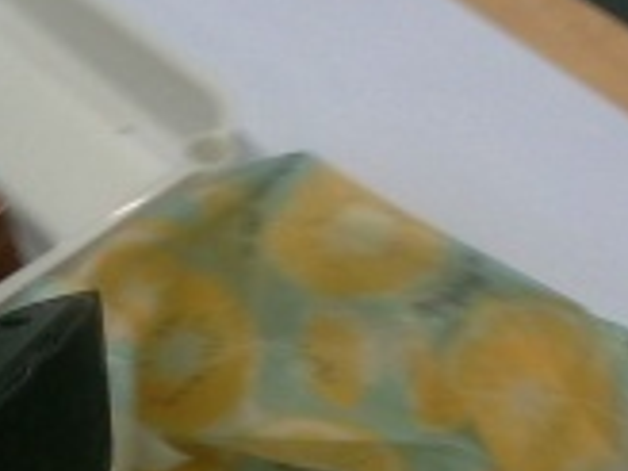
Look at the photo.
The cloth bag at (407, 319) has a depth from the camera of 23.0 cm.
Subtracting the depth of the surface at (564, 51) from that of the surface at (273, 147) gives -8.4 cm.
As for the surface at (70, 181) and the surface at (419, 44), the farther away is the surface at (419, 44).
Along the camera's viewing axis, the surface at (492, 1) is 43.0 cm out.
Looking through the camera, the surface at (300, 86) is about 34.8 cm away.
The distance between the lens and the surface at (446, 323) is 22.2 cm.
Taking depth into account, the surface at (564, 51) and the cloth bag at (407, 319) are 23.4 cm apart.
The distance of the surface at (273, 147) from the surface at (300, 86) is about 3.6 cm.
